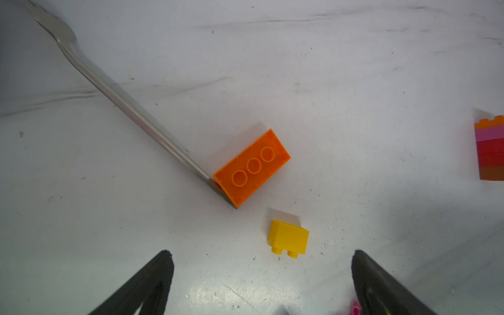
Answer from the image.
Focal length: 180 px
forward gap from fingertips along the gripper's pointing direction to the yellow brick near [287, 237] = 4cm
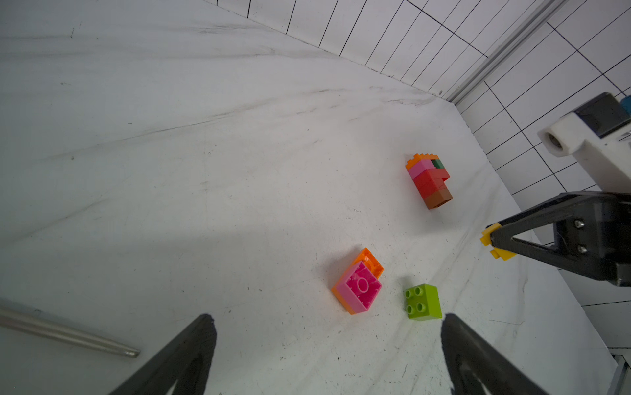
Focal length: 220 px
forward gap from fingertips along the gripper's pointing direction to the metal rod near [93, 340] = 2cm
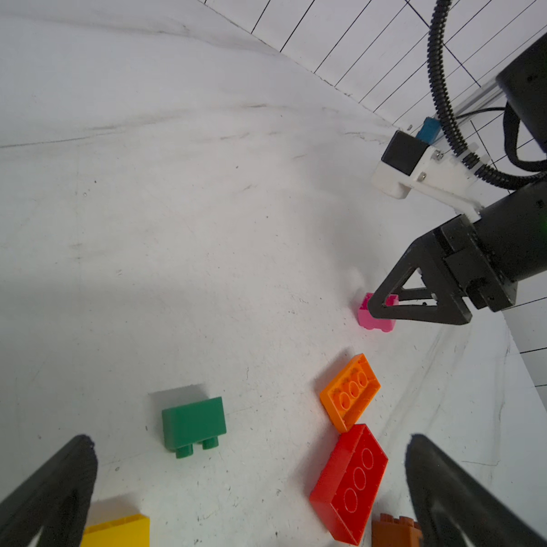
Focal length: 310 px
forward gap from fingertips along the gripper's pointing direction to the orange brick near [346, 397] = 12cm
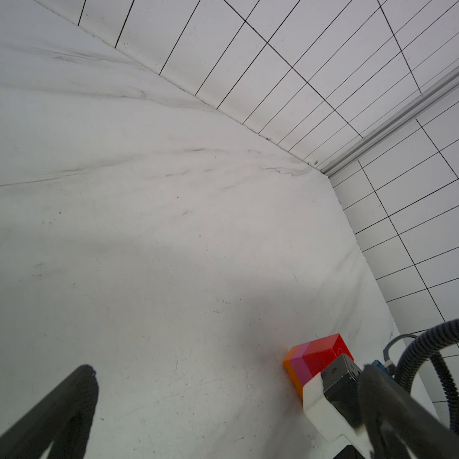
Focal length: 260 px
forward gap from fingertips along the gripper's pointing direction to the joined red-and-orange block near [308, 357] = 13cm
